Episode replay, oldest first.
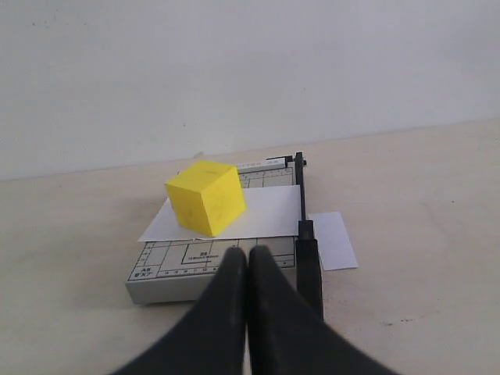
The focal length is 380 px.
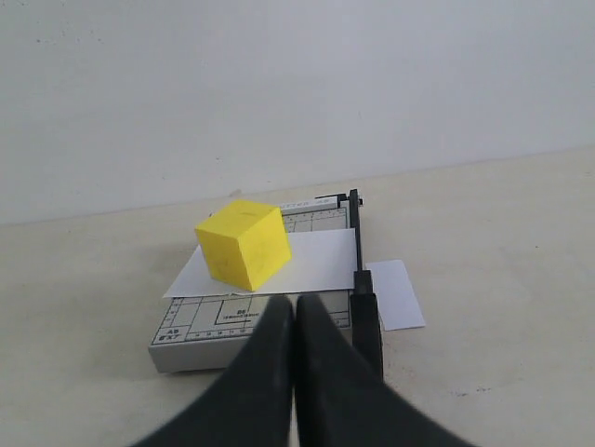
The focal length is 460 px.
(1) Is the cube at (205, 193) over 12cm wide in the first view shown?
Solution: No.
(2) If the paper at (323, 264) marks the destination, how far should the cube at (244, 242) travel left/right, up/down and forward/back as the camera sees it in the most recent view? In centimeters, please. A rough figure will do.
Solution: 7cm to the right / 3cm down / 4cm forward.
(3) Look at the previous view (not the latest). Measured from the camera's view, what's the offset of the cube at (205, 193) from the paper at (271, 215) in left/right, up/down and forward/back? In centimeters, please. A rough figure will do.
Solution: 7cm to the left / 3cm up / 4cm back.
